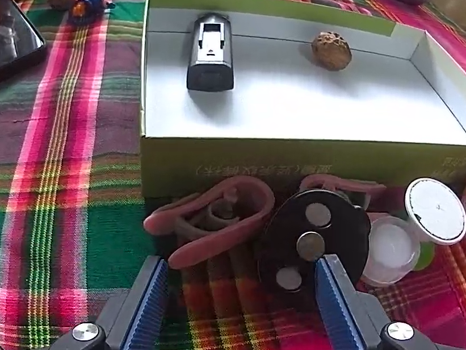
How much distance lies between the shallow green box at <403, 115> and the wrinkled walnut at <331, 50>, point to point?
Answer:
0.069 m
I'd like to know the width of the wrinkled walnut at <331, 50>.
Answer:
0.029 m
